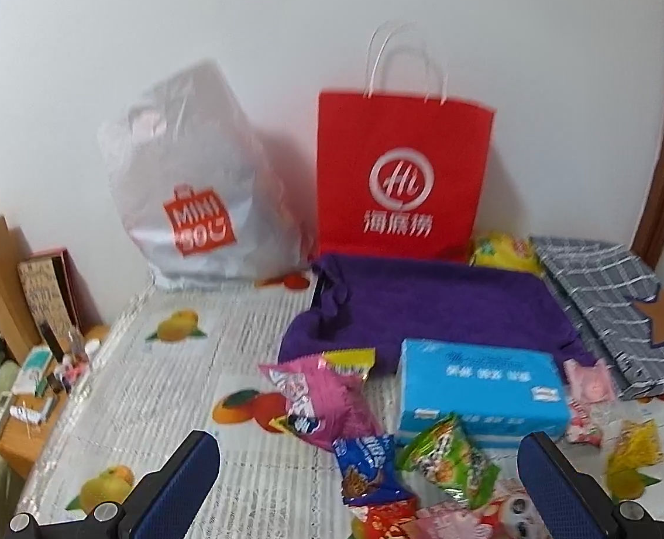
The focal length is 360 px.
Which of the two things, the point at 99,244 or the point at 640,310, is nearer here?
the point at 640,310

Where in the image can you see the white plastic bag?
(188, 189)

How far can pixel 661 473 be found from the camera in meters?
0.203

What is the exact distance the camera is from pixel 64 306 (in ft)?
2.076

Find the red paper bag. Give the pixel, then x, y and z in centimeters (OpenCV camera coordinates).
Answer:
[402,171], at (9.0, -13.3, 46.2)

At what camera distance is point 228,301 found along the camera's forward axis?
1.576ft

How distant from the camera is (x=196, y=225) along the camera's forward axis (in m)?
0.462

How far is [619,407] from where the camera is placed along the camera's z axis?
29.2 centimetres

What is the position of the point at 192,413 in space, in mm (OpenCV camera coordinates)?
(-139, 134, 311)

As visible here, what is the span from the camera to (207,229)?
46.1cm

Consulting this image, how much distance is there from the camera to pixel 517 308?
0.457 meters

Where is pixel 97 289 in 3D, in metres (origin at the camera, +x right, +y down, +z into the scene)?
(-0.529, 0.020, 0.688)

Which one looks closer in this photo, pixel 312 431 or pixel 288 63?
pixel 312 431

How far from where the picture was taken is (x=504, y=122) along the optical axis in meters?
0.516

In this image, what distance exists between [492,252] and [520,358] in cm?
27.4

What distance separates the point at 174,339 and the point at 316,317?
0.599ft

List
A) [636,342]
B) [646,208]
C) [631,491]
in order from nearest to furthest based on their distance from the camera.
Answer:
[631,491], [636,342], [646,208]

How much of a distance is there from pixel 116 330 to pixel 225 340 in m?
0.171

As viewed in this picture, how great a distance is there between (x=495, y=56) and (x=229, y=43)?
0.410m
